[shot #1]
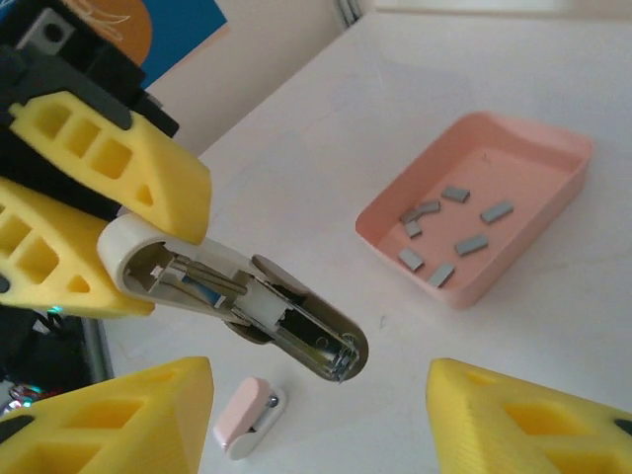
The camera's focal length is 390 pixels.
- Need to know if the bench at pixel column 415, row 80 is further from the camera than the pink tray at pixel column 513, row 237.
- yes
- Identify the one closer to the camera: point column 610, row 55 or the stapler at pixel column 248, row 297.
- the stapler at pixel column 248, row 297
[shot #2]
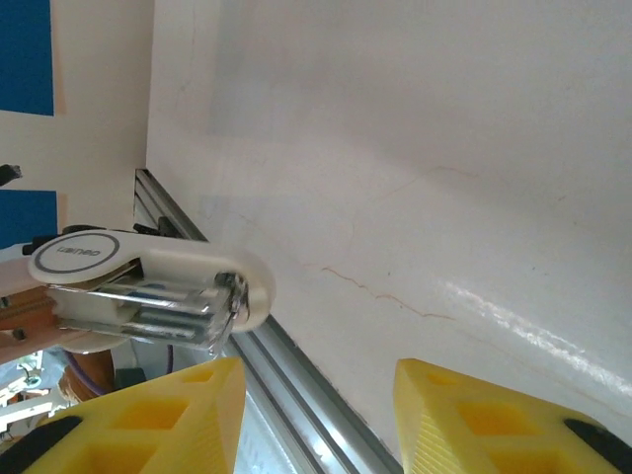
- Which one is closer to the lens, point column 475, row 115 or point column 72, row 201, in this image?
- point column 475, row 115
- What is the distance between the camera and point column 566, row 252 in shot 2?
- 12.8 cm
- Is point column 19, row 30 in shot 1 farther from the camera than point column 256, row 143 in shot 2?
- no
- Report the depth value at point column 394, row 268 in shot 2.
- 19.3 cm
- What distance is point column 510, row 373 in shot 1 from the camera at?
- 27.4 cm
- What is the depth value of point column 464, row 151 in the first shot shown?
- 41.2 cm
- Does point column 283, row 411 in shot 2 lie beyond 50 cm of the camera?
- no
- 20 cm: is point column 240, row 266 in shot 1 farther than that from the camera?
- no
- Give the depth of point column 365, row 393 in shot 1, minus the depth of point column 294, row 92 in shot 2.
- 5.0 cm
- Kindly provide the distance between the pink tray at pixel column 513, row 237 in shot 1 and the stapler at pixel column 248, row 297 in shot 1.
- 22.9 cm
